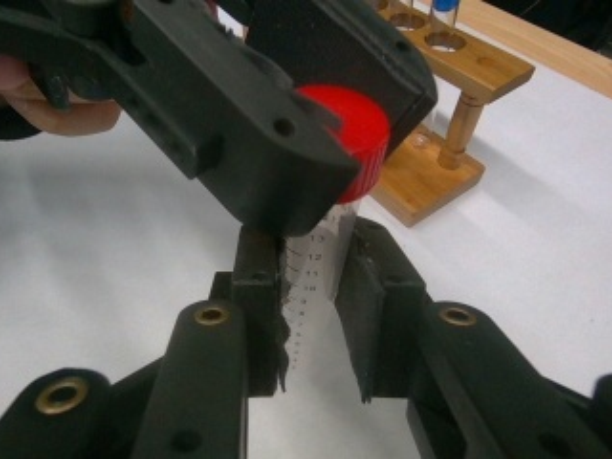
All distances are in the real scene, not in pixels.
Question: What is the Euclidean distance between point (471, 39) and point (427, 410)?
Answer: It comes to 22.7 centimeters.

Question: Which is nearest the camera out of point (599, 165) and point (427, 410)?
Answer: Point (427, 410) is nearer the lens.

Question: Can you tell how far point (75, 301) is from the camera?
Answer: 22.3 centimeters, roughly.

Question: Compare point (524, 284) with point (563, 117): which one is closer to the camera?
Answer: It looks like point (524, 284) is nearer.

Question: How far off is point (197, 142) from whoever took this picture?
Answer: It's about 7.2 centimeters away.

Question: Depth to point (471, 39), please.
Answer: It's roughly 24.0 centimeters from the lens.

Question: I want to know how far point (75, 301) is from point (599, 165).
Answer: Estimated: 35.3 centimeters.

